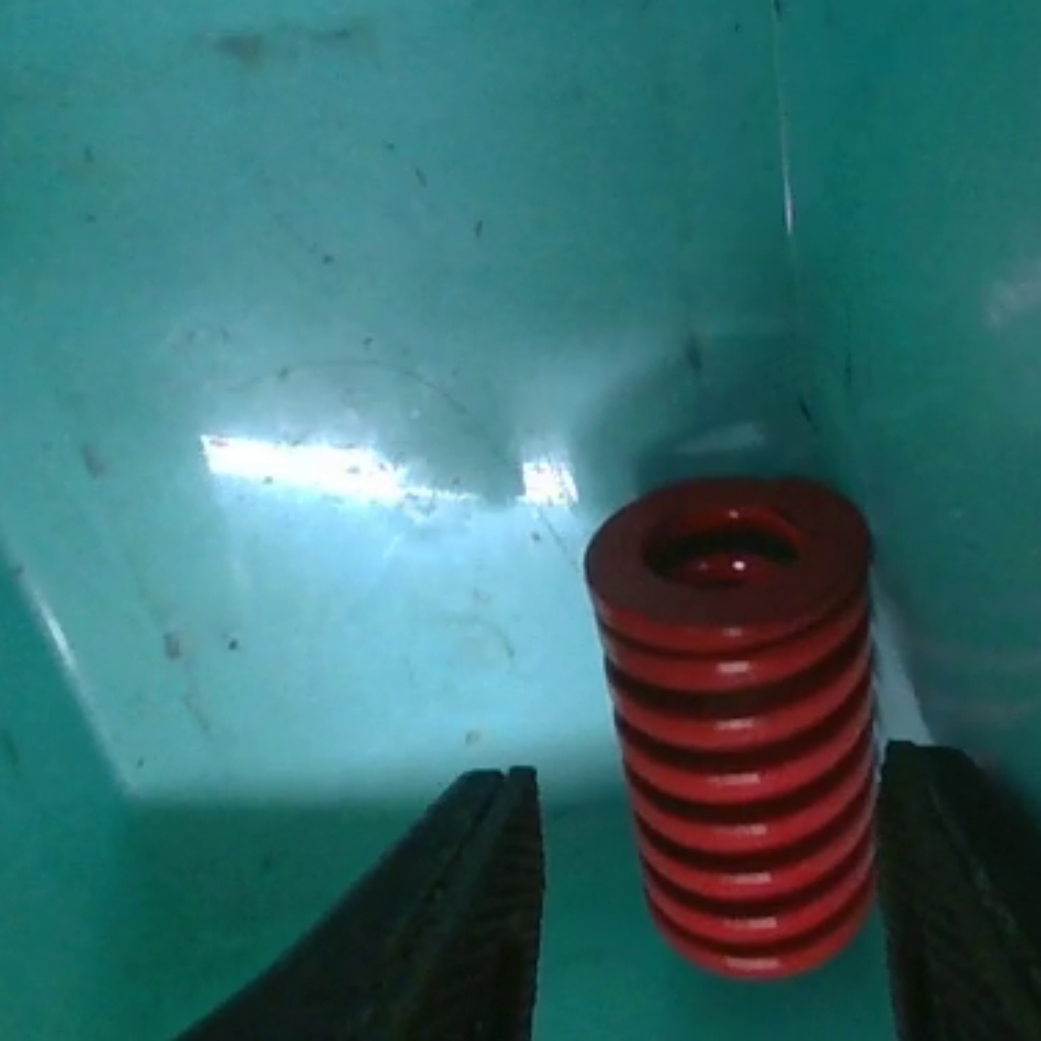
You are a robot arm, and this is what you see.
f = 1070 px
> Hey, how wide's the large red spring at (766, 800), in centimeters? Digits only.
2.7
> Distance of the large red spring at (766, 800) from the lens, in centimeters? Digits only.
10.8
> How long do you think the large red spring at (766, 800) is, in centimeters? Digits only.
5.4
